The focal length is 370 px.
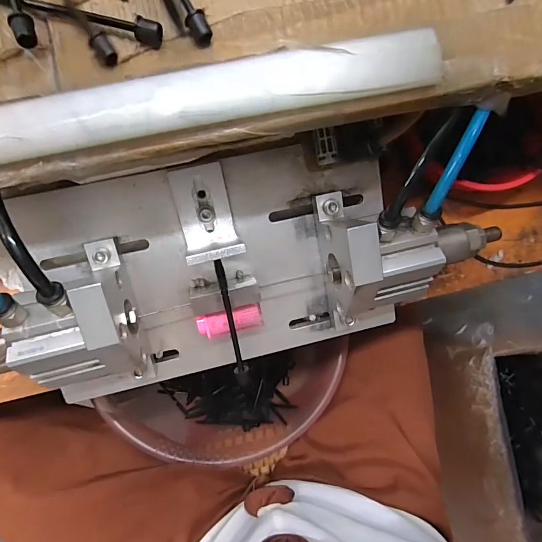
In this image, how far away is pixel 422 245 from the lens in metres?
0.25

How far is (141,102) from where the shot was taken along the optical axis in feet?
0.58

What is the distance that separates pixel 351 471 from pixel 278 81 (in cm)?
42.9

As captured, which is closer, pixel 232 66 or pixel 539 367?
pixel 232 66

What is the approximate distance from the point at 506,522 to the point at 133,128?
2.494 ft

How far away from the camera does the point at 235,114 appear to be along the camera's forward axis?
0.606ft

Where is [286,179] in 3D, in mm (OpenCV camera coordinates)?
(12, -69, 284)

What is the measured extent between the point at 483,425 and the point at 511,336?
0.550ft

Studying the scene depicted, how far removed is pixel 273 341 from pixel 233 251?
11.1 centimetres

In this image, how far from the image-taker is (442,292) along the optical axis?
1.122 ft

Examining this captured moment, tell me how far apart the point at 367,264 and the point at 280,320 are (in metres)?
0.10

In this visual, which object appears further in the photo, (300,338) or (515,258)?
(515,258)

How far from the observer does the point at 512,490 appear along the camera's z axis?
58.4 cm

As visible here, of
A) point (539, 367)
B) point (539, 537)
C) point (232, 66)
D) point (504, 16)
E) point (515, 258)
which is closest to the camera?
point (232, 66)

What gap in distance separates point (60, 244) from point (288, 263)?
0.548ft

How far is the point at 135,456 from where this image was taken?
0.43m

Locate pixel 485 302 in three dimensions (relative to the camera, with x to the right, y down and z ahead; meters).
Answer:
(0.431, 0.065, 0.759)

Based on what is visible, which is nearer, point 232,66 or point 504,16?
point 232,66

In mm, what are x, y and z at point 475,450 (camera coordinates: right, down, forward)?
(340, 298, 618)

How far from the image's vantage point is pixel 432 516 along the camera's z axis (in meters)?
0.41

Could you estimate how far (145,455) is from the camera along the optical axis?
1.430 feet

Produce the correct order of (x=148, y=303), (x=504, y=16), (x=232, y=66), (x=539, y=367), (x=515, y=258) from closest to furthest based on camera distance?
1. (x=232, y=66)
2. (x=504, y=16)
3. (x=148, y=303)
4. (x=515, y=258)
5. (x=539, y=367)

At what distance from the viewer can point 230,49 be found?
0.20 metres
